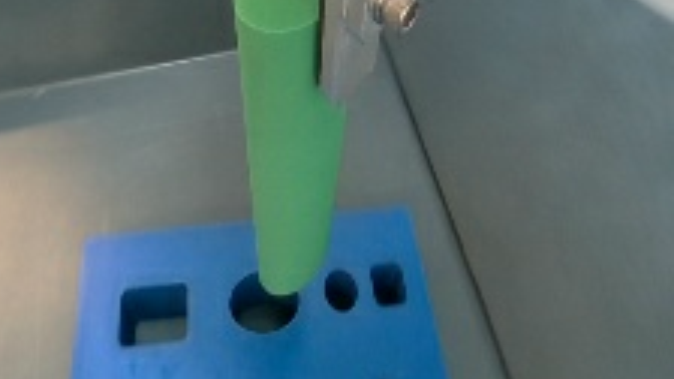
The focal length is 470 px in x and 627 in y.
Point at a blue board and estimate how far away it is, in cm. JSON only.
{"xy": [166, 365], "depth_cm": 28.4}
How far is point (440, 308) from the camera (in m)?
0.362
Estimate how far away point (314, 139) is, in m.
0.163
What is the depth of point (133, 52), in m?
0.441
